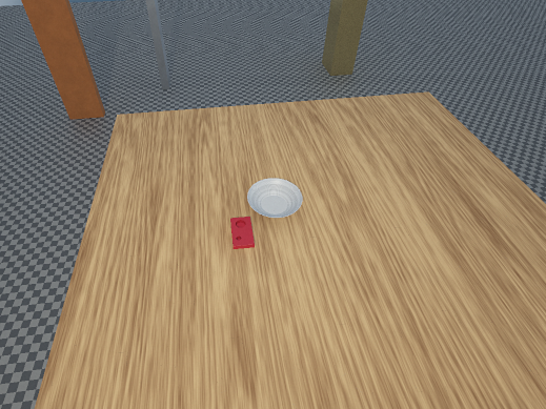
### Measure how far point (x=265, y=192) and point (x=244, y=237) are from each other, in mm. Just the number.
127

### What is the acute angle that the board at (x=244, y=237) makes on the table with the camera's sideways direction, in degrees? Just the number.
81

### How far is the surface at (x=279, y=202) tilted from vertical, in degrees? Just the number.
88

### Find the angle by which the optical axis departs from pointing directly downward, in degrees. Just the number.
43

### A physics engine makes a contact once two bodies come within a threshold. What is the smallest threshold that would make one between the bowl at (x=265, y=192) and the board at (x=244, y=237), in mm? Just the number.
17

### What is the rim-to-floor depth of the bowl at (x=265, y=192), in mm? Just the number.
24

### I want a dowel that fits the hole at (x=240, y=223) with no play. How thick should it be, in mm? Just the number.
20

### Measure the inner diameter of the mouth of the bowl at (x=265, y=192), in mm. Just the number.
112

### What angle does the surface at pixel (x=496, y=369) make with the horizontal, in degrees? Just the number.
0

